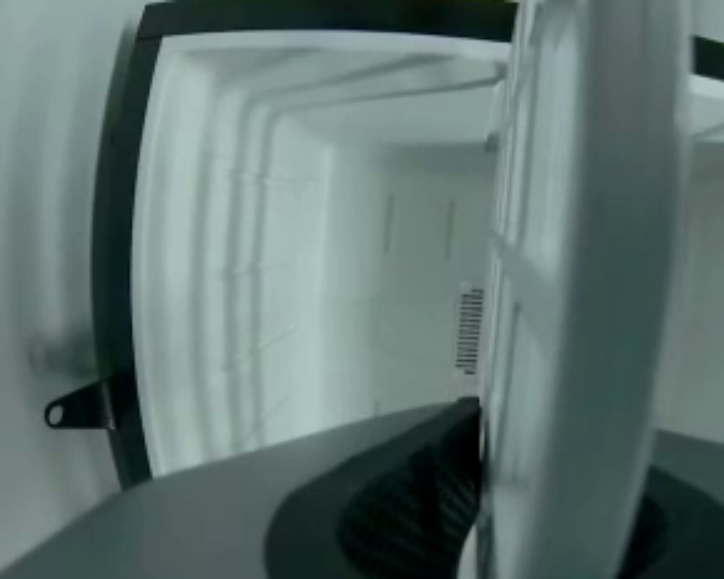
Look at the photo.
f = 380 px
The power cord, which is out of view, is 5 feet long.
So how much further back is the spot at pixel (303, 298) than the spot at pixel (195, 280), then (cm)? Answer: around 14.6 centimeters
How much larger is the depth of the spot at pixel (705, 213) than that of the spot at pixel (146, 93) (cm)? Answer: around 8.5 centimeters
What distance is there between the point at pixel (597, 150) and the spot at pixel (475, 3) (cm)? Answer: around 12.7 centimeters
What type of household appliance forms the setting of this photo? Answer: A refrigerator or freezer
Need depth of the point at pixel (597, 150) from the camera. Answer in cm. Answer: around 3.9 centimeters
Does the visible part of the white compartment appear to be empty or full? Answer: Empty
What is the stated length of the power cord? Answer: 5 feet
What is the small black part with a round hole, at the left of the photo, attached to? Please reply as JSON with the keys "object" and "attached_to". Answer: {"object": "small black part with a round hole", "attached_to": "dark frame"}
